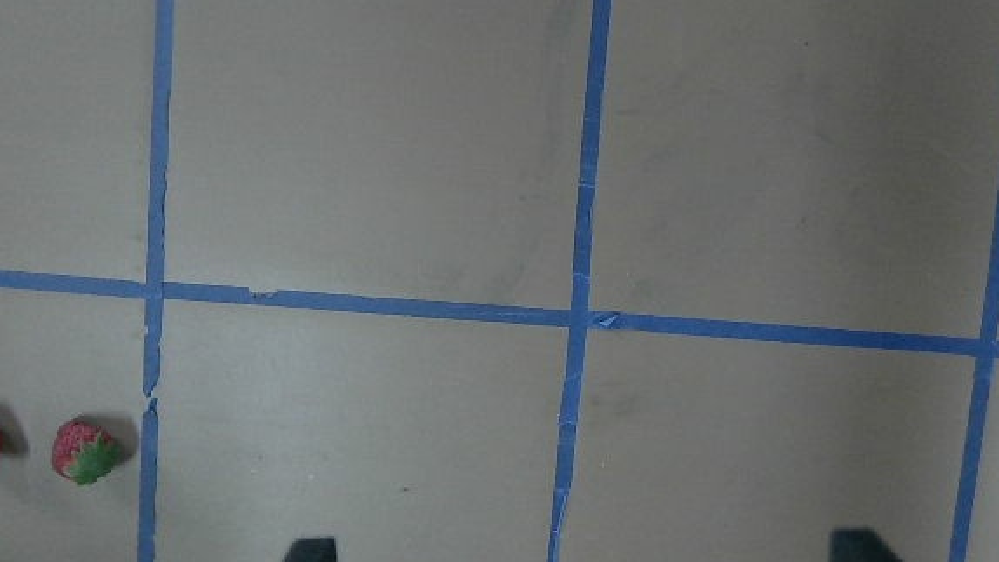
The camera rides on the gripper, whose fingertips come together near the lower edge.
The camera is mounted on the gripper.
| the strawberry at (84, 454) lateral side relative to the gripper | left |
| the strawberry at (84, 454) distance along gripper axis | 27.8 centimetres |
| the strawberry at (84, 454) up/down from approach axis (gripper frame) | down 7.9 centimetres |
